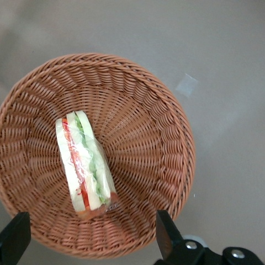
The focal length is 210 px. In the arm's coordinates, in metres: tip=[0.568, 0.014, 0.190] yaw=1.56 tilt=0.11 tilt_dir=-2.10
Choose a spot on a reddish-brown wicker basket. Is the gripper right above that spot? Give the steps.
Reddish-brown wicker basket: pixel (150, 143)
Where the gripper would land: (104, 170)
Offset right in the image ~ 0.063 m
Offset up in the image ~ 0.019 m
Image right, in the arm's axes = (cos(yaw), sin(yaw)) = (cos(1.56), sin(1.56)) = (0.011, 1.000)
Image up, in the arm's axes = (-sin(yaw), cos(yaw)) = (-1.000, 0.011)
Move = offset right * image right + offset up * image up = 0.063 * (0.011, 1.000) + 0.019 * (-1.000, 0.011) = (-0.018, 0.063) m
New position = tip + move = (0.568, 0.014) + (-0.018, 0.063) = (0.550, 0.077) m
Length of the move = sqrt((-0.018)**2 + 0.063**2) = 0.066 m
Lined up (within 0.02 m)? 0.066 >= 0.02, so no
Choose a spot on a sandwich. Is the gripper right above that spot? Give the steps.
Sandwich: pixel (84, 165)
Where the gripper would land: (104, 170)
Offset right in the image ~ -0.023 m
Offset up in the image ~ 0.006 m
Image right, in the arm's axes = (cos(yaw), sin(yaw)) = (cos(1.56), sin(1.56)) = (0.011, 1.000)
Image up, in the arm's axes = (-sin(yaw), cos(yaw)) = (-1.000, 0.011)
Move = offset right * image right + offset up * image up = -0.023 * (0.011, 1.000) + 0.006 * (-1.000, 0.011) = (-0.006, -0.023) m
New position = tip + move = (0.568, 0.014) + (-0.006, -0.023) = (0.562, -0.009) m
Length of the move = sqrt((-0.006)**2 + (-0.023)**2) = 0.024 m
Lined up (within 0.02 m)? 0.024 >= 0.02, so no
